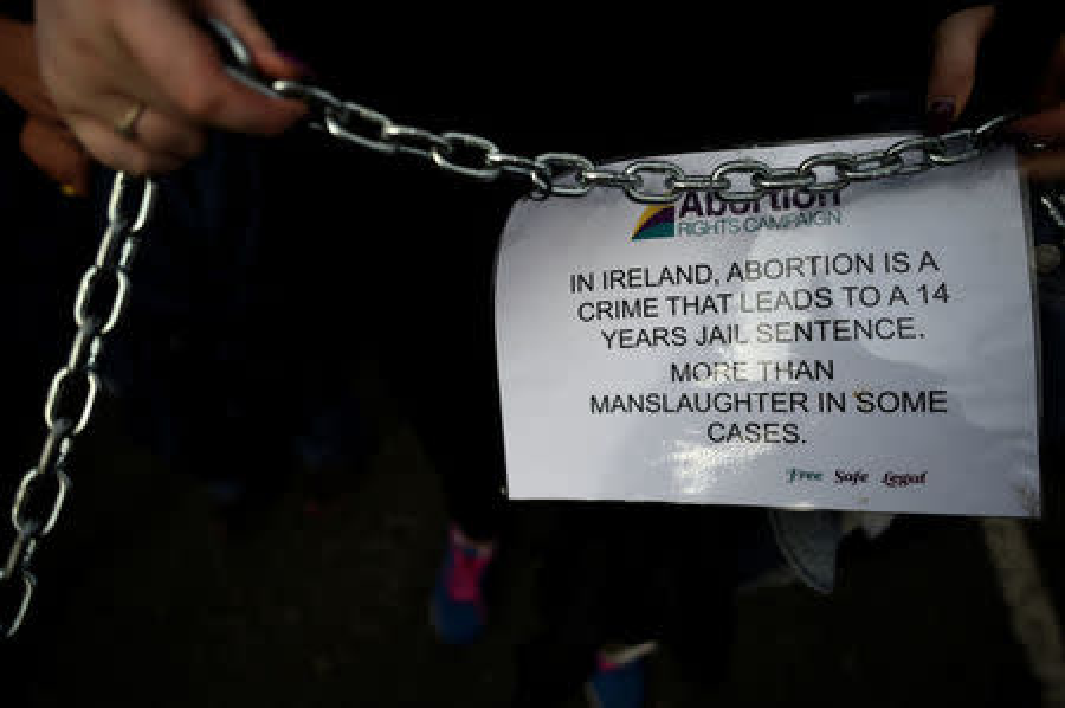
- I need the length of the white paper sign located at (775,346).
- Around 281 mm.
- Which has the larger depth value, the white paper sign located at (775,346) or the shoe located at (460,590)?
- The shoe.
